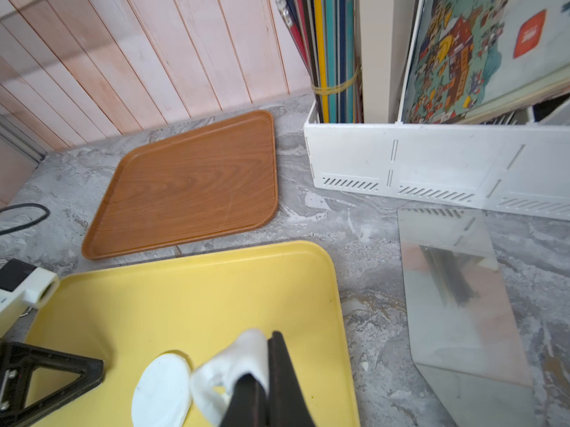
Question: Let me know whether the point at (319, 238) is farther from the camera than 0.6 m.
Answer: no

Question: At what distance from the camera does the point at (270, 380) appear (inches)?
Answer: It's 2.9 in away.

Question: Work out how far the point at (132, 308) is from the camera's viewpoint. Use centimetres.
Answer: The depth is 28.2 cm.

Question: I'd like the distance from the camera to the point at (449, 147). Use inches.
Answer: Maybe 8.5 in.

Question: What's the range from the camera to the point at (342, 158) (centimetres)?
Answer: I'd estimate 26.2 cm.

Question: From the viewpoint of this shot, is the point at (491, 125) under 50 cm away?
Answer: yes

